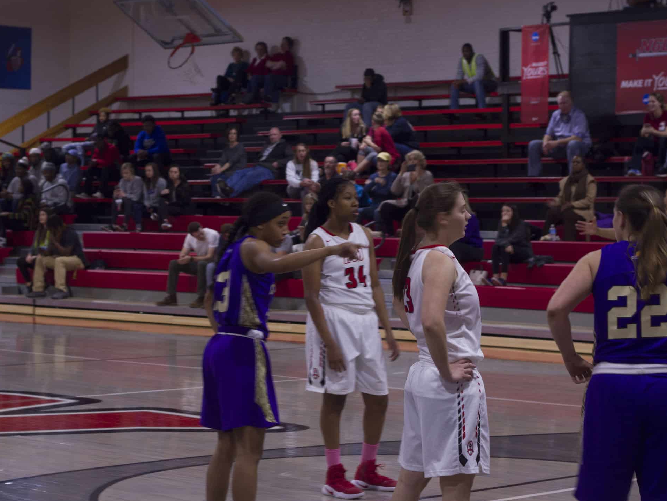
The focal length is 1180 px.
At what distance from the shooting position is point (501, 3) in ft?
74.9

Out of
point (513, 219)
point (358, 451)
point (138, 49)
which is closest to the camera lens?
point (358, 451)

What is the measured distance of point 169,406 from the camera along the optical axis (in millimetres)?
9172

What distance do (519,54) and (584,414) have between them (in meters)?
19.2

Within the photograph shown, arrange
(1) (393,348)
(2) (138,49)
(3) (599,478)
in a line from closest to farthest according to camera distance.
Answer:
(3) (599,478), (1) (393,348), (2) (138,49)

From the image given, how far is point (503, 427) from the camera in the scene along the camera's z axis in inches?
326

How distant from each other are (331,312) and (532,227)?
1044 centimetres

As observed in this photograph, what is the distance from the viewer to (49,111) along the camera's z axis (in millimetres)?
29189

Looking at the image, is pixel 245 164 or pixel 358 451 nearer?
pixel 358 451

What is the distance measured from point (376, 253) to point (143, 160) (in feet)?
21.1

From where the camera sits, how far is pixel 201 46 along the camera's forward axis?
91.4ft

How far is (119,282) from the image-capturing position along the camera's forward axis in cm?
1824

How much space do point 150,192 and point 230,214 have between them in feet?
4.52

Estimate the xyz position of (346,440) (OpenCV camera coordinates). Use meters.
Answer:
(0.08, 1.23, 7.66)

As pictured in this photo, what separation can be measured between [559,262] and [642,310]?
1143cm

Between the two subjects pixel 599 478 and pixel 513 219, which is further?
pixel 513 219

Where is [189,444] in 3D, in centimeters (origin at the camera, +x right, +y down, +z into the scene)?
(-92, 124, 756)

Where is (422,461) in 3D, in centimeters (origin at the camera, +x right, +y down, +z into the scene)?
(32, 76, 429)

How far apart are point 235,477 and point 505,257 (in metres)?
10.3

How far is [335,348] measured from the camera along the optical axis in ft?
18.9

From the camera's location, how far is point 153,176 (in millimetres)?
19451

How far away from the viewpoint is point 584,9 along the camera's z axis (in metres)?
21.5

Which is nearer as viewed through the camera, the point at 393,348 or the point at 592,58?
the point at 393,348
